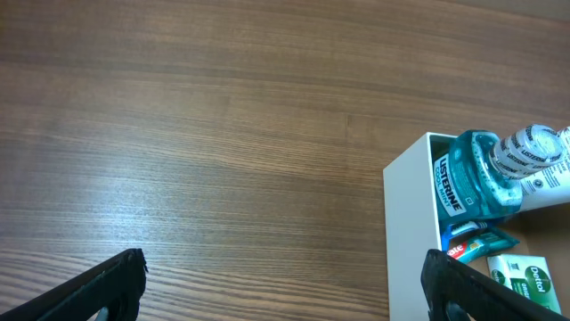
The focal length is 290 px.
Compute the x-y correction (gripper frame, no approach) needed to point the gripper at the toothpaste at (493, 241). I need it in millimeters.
right 240; down 155
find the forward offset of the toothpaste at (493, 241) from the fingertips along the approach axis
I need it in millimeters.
185
